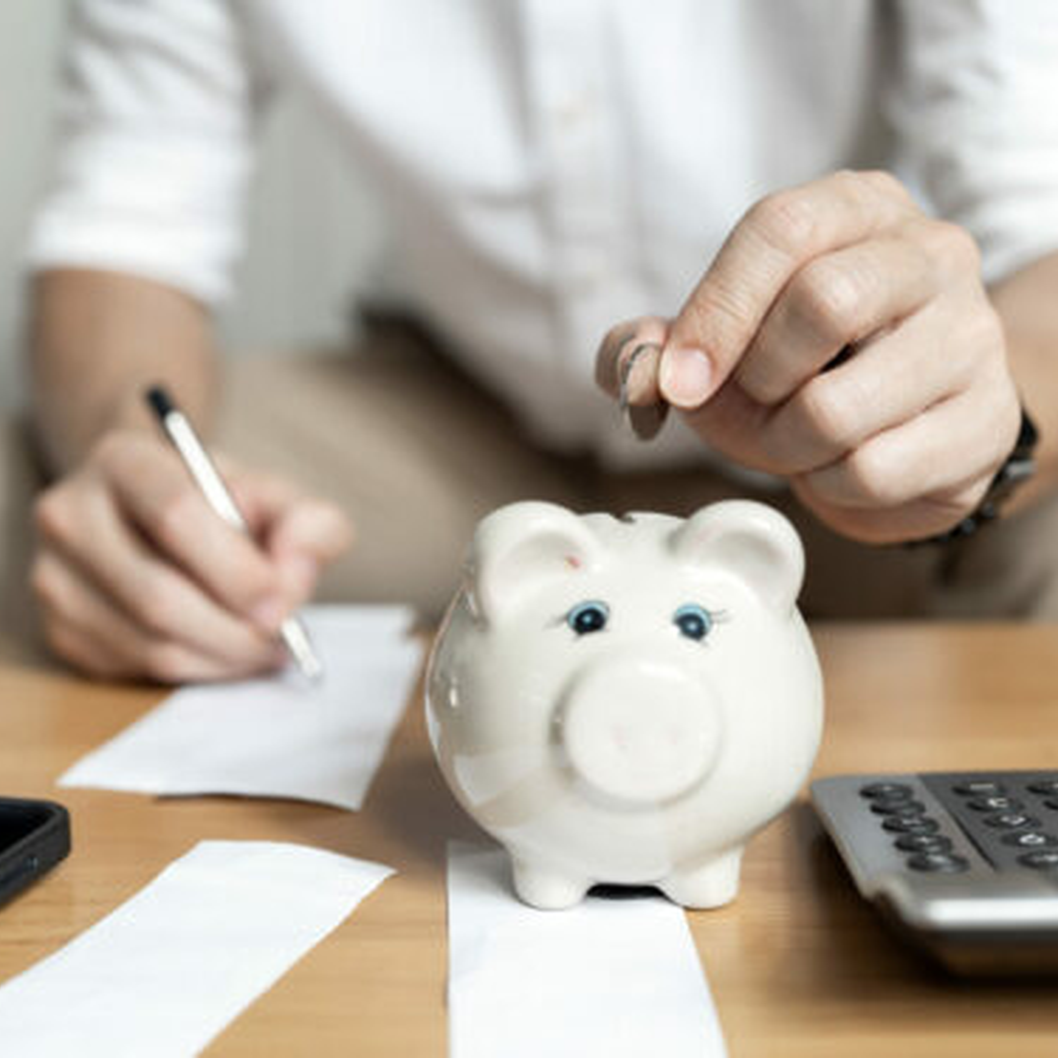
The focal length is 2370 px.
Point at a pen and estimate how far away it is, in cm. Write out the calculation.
Pixel: (224, 512)
Edges: (153, 387), (317, 678)
Apparent size = √((317 - 153)² + (678 - 387)²) = 334 px
Physical size ≈ 11.6 cm
Depth = focal length × physical size / apparent size = 2370 × 11.6 / 334 = 82.3 cm
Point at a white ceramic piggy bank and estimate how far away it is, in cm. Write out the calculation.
Pixel: (627, 695)
Edges: (557, 907), (703, 509)
Apparent size = √((703 - 557)² + (907 - 509)²) = 424 px
Physical size ≈ 10.3 cm
Depth = focal length × physical size / apparent size = 2370 × 10.3 / 424 = 57.6 cm
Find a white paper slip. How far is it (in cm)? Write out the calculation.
Pixel: (275, 723)
Edges: (63, 785), (421, 661)
Apparent size = √((421 - 63)² + (785 - 661)²) = 379 px
Physical size ≈ 12.0 cm
Depth = focal length × physical size / apparent size = 2370 × 12.0 / 379 = 75.0 cm
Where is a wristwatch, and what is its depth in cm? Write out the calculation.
Pixel: (994, 486)
Edges: (923, 545), (1036, 427)
Apparent size = √((1036 - 923)² + (545 - 427)²) = 163 px
Physical size ≈ 5.1 cm
Depth = focal length × physical size / apparent size = 2370 × 5.1 / 163 = 74.2 cm
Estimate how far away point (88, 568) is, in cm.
82.9
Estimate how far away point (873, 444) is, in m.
0.67
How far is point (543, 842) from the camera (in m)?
0.58
